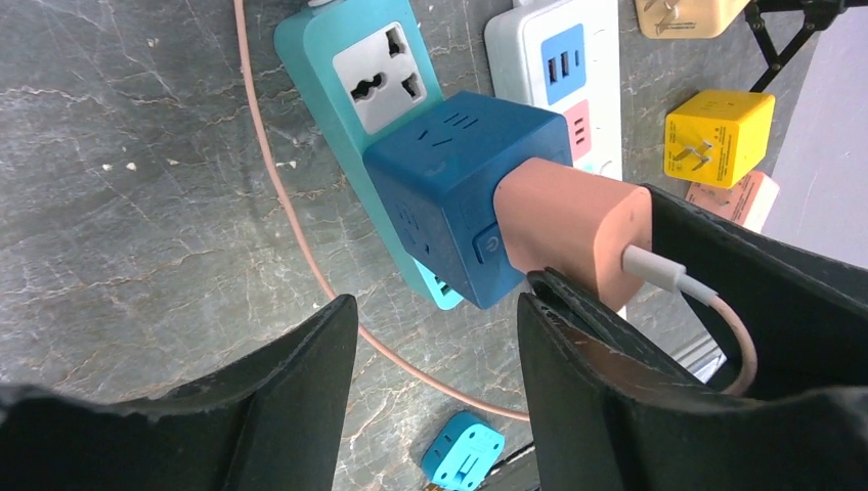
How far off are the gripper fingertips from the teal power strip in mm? ~102 millimeters
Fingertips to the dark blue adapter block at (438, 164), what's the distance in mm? ~47 millimeters
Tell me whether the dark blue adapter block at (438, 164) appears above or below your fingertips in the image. above
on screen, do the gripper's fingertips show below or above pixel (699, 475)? above
